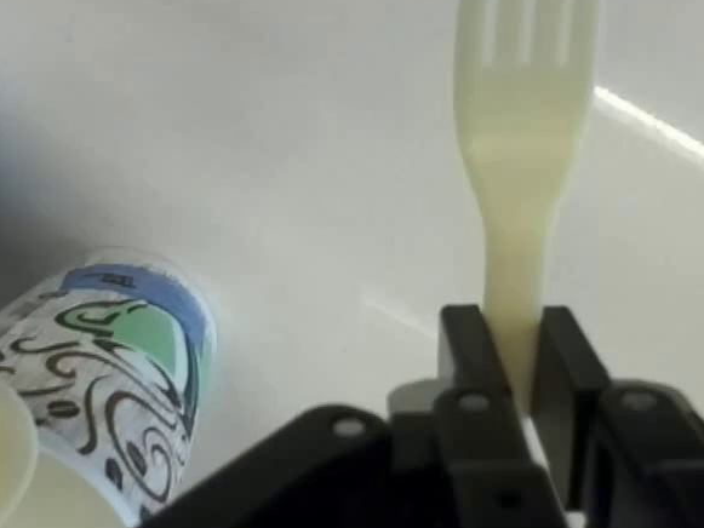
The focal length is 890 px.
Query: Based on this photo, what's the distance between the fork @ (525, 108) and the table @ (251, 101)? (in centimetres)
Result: 10.8
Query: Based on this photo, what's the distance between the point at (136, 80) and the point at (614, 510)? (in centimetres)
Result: 19.8
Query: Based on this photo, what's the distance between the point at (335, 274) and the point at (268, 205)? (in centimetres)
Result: 3.1
